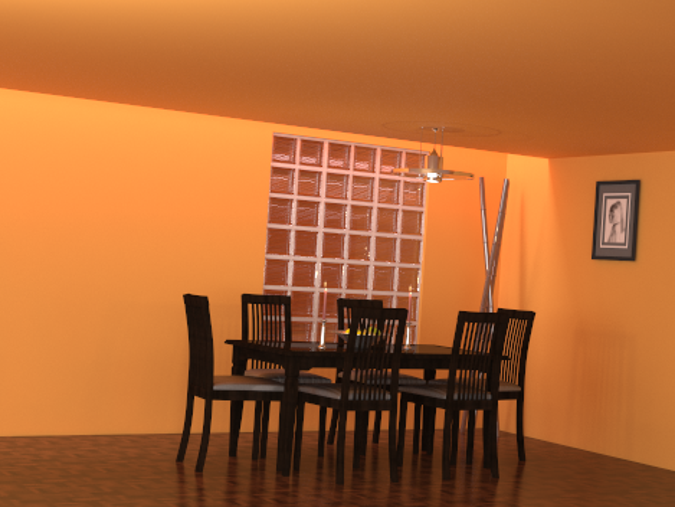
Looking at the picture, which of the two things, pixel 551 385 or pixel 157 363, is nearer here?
pixel 157 363

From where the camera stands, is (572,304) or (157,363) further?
(572,304)

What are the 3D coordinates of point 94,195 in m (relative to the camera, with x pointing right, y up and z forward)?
(-1.28, 0.31, 6.84)

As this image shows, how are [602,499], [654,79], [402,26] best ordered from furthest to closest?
[602,499], [654,79], [402,26]

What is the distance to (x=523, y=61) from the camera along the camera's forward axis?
14.2 feet

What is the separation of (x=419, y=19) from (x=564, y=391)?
13.8ft

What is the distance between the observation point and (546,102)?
5325 mm

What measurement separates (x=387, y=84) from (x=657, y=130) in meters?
1.58

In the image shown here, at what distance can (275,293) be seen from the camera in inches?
291

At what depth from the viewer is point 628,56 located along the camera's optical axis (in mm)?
4110

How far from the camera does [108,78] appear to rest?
555cm

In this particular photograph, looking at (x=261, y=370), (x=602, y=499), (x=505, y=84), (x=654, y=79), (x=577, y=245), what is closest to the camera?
(x=654, y=79)

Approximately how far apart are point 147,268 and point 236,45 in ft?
9.01

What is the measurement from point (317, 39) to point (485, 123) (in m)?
2.11

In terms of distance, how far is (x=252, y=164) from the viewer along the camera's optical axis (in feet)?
23.9

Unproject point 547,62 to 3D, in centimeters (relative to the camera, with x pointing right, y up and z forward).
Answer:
(72, 65, 433)

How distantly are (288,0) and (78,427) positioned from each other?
3786 mm

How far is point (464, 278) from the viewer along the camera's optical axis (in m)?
8.01

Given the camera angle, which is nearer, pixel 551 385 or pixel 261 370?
pixel 261 370

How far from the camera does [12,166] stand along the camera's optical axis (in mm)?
6627

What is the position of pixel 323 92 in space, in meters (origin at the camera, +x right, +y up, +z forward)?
(-0.06, 0.69, 5.52)

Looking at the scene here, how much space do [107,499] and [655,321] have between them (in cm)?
324

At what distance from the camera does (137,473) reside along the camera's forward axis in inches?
226
